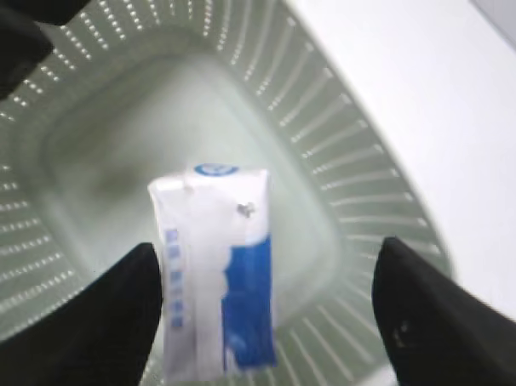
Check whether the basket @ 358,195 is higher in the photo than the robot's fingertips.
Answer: yes
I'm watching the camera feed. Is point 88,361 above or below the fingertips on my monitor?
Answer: below
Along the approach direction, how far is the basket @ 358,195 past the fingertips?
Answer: 14.9 cm
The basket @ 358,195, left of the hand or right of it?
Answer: right
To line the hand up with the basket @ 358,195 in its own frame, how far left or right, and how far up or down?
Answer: right by 6.1 cm, then down by 4.6 cm
